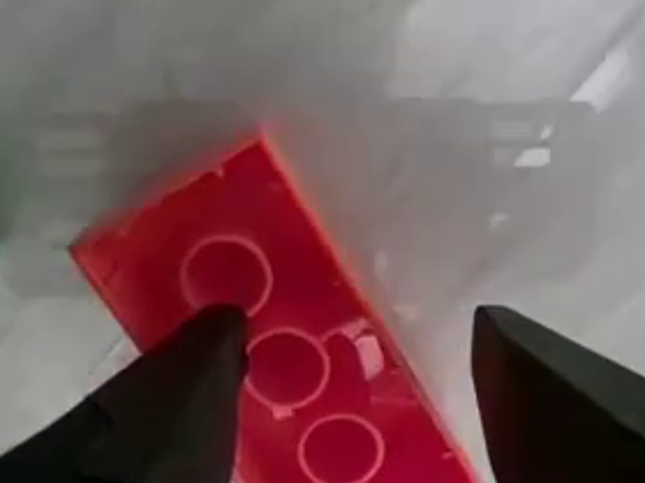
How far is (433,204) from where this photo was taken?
0.121 meters

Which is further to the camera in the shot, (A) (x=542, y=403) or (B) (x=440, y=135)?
(B) (x=440, y=135)

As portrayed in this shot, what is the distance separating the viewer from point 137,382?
8.0cm

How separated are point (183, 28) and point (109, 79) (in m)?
0.014

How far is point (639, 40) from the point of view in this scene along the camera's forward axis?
11.6 cm

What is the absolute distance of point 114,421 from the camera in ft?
0.231

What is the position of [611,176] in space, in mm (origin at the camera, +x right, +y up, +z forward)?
(46, 10, 122)

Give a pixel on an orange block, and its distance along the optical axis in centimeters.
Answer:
(278,357), 10.8 centimeters

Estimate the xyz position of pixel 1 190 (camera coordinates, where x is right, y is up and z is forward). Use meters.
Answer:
(-0.051, 0.008, 0.115)

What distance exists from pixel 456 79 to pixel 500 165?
0.015 metres

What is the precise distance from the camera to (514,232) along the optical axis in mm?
124

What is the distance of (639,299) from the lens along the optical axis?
129 millimetres

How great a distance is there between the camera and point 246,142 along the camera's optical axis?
0.365ft

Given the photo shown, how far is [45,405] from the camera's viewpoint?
12.6cm

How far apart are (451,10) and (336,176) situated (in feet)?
0.100

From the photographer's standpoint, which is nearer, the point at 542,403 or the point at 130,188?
the point at 542,403
